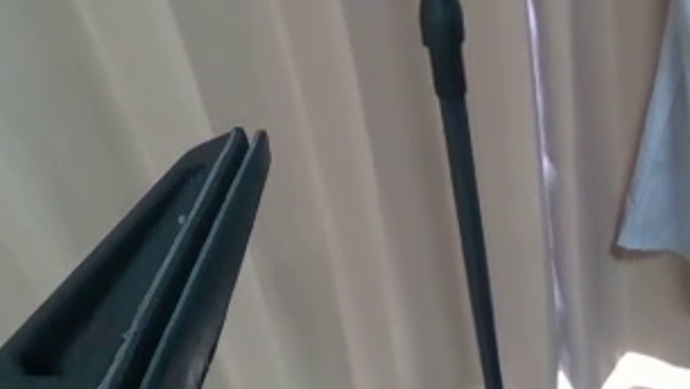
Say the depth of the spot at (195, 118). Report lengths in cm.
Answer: 81.8cm
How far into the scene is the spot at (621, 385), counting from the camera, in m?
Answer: 1.062m
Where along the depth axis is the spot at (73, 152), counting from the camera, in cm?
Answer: 83.9cm
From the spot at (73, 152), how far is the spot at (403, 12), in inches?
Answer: 15.0in
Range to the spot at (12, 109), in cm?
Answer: 80.7cm
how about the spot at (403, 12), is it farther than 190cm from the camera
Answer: nope
